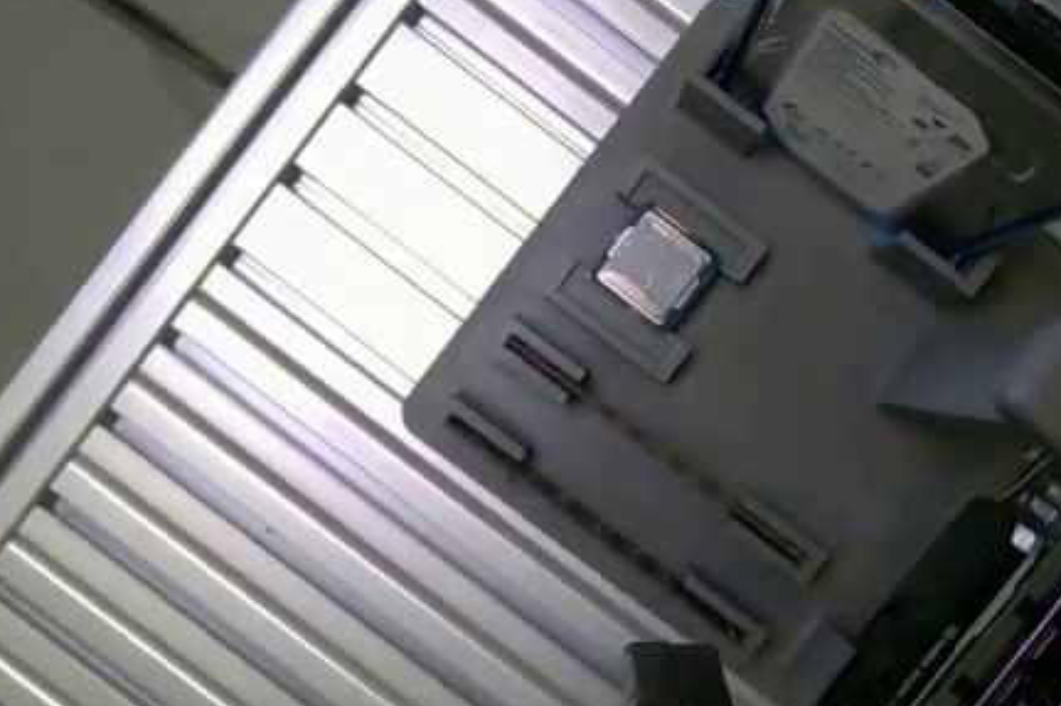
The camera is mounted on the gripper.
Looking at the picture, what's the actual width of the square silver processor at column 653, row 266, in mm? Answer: 35 mm
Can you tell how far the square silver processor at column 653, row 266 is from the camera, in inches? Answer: 14.2 in
